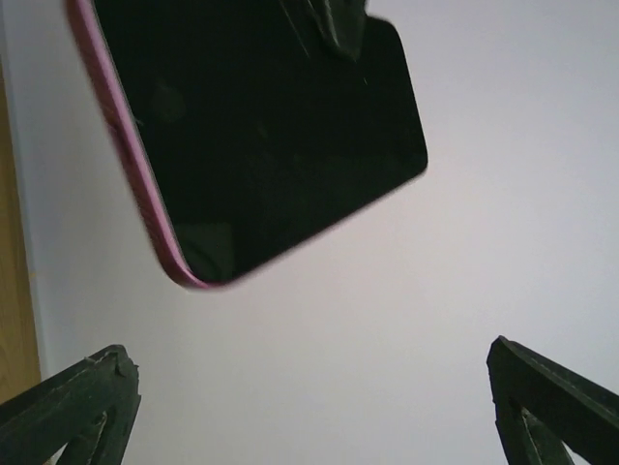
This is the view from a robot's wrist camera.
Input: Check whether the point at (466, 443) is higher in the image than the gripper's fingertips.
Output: No.
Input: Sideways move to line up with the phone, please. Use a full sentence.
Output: Measured left/right from the fingertips, the phone sits 0.014 metres to the left.
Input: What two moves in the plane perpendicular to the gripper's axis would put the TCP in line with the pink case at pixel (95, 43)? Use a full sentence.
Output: You point straight at the pink case after moving 0.040 metres to the left and 0.073 metres up.
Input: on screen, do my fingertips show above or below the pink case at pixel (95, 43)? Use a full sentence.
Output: In the camera image, the fingertips are below the pink case at pixel (95, 43).
